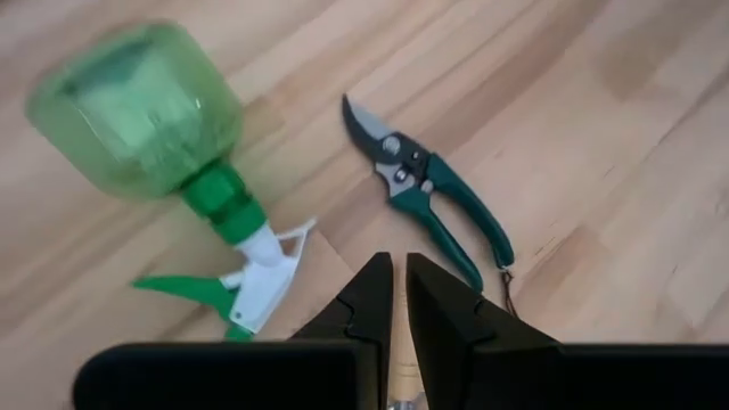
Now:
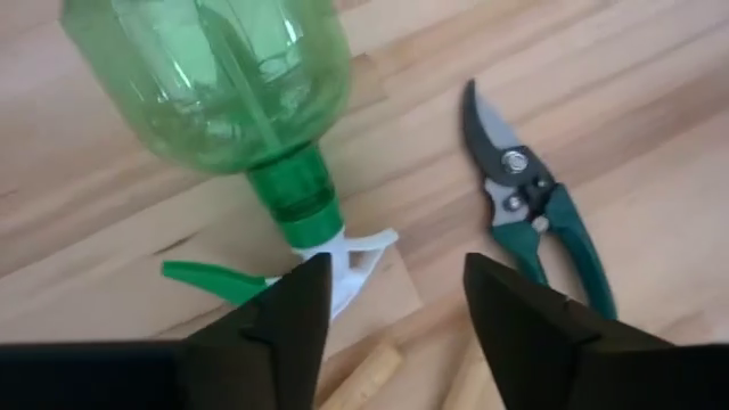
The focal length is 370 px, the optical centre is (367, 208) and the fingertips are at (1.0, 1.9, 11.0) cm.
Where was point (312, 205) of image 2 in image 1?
[235, 205]
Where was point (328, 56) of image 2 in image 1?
[217, 99]
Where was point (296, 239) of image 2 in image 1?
[231, 236]
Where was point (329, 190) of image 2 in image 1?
[248, 193]
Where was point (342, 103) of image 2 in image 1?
[237, 126]
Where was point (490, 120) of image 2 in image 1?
[366, 120]
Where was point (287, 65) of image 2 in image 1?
[189, 111]
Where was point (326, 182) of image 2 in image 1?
[244, 188]
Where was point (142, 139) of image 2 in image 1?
[103, 189]
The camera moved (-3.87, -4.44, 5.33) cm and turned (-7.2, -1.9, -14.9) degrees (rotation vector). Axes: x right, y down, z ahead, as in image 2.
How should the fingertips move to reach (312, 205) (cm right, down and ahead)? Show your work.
Same point in image 1: (235, 205)
Lens distortion: small
Corrected for the turn = (235, 205) rotated by (7.2, 1.9, 14.9) degrees = (258, 126)
Shift in y = 126 − 205 = -79 px
Pixels from centre = 126 − 208 = -82 px
Depth = (focal length × move down − pixels from centre × move ahead) ÷ shift = (370 × (-4.44) − (-82) × 5.33) ÷ (-79) = (-1642.8 − (-437.06)) ÷ (-79) = -1205.74 ÷ (-79) = 15.3 cm
Right of the camera = (x − centre x) × depth ÷ focal length = (312 − 367) × 15.3 ÷ 370 = -2.3 cm
Down from the camera = (y − centre y) × depth ÷ focal length = (205 − 208) × 15.3 ÷ 370 = -0.1 cm
From the fingertips = (right, down, depth) − fingertips = (-2.3, -0.1, 15.3) − (1.0, 1.9, 11.0) = (-3.3, -2.0, 4.3) cm
Between the fingers? no
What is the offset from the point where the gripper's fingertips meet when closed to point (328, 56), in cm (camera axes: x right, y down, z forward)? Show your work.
Same point in image 1: (217, 99)
Lens distortion: small
Corrected for the turn = (217, 99) rotated by (7.2, 1.9, 14.9) degrees = (264, 13)
Shift in x = 264 − 328 = -64 px
Pixels from centre = 264 − 367 = -103 px
Depth = (focal length × move right − pixels from centre × move ahead) ÷ shift = (370 × (-3.87) − (-103) × 5.33) ÷ (-64) = (-1431.9 − (-548.99)) ÷ (-64) = -882.91 ÷ (-64) = 13.8 cm
Right of the camera = (x − centre x) × depth ÷ focal length = (328 − 367) × 13.8 ÷ 370 = -1.5 cm
Down from the camera = (y − centre y) × depth ÷ focal length = (56 − 208) × 13.8 ÷ 370 = -5.7 cm
From the fingertips = (right, down, depth) − fingertips = (-1.5, -5.7, 13.8) − (1.0, 1.9, 11.0) = (-2.5, -7.6, 2.8) cm
Between the fingers? no
